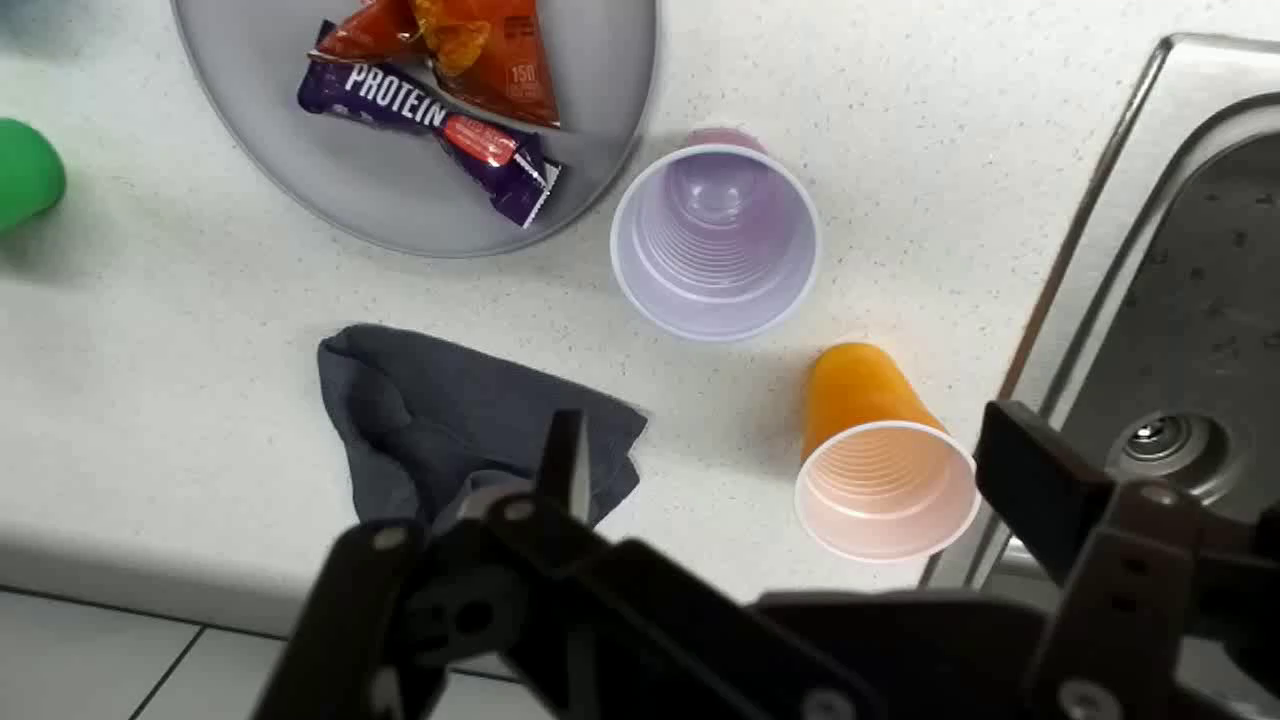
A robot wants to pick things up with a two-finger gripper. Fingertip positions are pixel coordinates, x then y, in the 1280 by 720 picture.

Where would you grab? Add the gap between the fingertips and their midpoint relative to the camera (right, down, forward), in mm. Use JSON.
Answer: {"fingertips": [[691, 169], [696, 111]], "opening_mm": 26, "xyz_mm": [21, -94, 326]}

